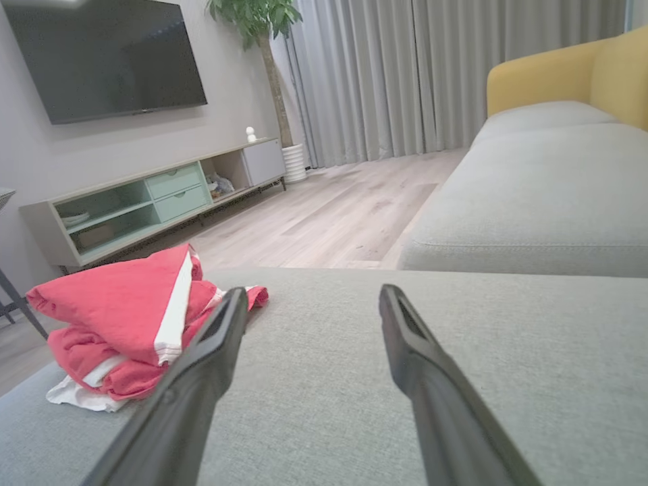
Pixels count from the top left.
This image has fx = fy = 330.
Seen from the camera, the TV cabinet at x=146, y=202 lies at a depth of 6.8 ft.
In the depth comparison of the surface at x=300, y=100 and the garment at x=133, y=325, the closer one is the garment at x=133, y=325.
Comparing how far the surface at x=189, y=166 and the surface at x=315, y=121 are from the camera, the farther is the surface at x=315, y=121.
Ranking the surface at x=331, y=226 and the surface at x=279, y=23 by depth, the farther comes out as the surface at x=279, y=23.
